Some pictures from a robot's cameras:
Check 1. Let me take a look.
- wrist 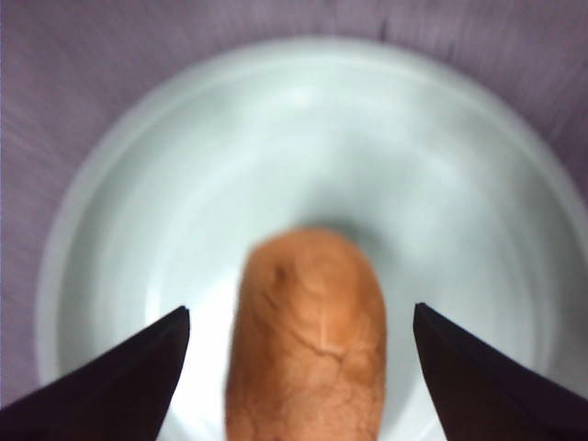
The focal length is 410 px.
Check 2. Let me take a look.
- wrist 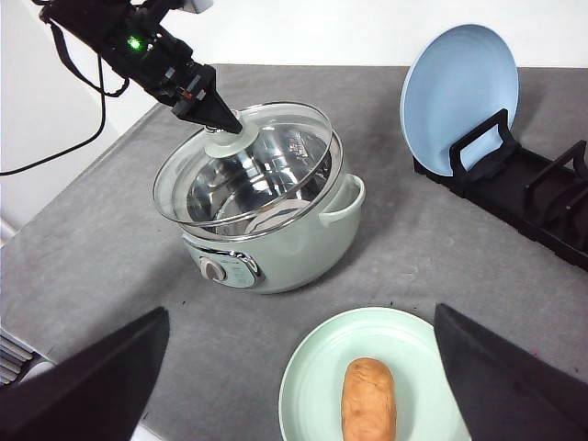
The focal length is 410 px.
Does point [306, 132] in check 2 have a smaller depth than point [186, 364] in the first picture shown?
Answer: no
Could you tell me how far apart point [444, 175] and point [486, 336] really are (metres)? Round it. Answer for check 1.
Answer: 0.06 m
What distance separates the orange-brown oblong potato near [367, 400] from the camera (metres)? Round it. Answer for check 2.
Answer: 0.40 m
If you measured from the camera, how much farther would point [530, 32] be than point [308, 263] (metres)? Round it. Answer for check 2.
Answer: 0.19 m
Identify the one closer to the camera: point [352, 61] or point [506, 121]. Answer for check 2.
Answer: point [506, 121]
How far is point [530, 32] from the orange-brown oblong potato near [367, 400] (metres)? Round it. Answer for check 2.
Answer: 0.66 m
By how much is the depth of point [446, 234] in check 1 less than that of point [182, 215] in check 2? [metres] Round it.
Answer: 0.38 m
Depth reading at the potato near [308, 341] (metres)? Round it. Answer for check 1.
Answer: 0.12 m
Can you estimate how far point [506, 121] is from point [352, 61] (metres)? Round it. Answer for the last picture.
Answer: 0.43 m
